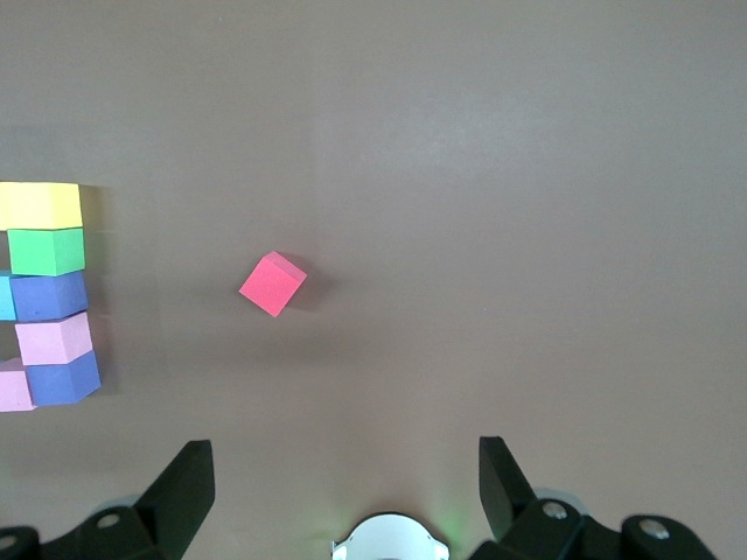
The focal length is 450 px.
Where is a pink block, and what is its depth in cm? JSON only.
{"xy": [276, 279], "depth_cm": 59.6}
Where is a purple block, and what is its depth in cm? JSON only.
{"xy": [42, 298], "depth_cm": 60.5}
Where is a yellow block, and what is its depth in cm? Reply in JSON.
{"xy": [37, 204], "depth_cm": 58.0}
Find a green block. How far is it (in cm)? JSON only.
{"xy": [40, 251], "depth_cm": 59.2}
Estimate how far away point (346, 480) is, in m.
0.717
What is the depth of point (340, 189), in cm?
63.2
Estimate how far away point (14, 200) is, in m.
0.577
